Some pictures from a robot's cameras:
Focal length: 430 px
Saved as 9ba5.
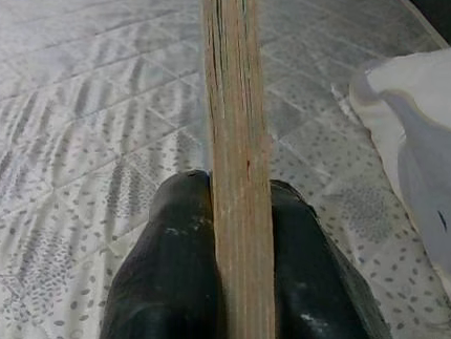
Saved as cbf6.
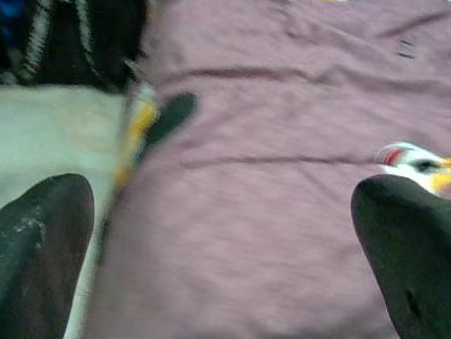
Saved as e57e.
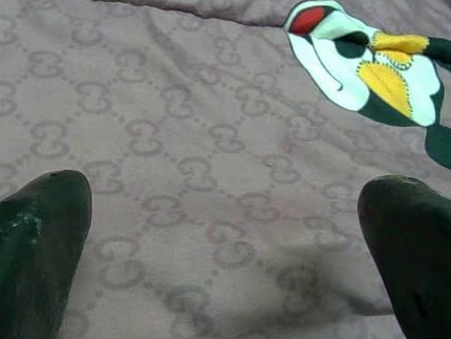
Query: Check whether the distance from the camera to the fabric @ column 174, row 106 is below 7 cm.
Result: No
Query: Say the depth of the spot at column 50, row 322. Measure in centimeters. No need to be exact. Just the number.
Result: 8
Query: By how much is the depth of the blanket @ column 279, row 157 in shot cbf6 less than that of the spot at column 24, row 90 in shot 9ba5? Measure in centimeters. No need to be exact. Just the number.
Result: 21
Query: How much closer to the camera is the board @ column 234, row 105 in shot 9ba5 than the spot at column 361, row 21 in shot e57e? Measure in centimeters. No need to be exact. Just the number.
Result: 19
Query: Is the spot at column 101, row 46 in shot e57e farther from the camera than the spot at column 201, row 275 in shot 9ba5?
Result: Yes
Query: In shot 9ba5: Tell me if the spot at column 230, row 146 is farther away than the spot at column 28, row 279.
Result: No
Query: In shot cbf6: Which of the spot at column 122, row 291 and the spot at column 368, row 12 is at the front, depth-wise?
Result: spot at column 122, row 291
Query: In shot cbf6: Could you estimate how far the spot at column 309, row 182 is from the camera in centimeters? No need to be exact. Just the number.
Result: 38
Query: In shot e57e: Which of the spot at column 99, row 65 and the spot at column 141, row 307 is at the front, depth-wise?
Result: spot at column 141, row 307
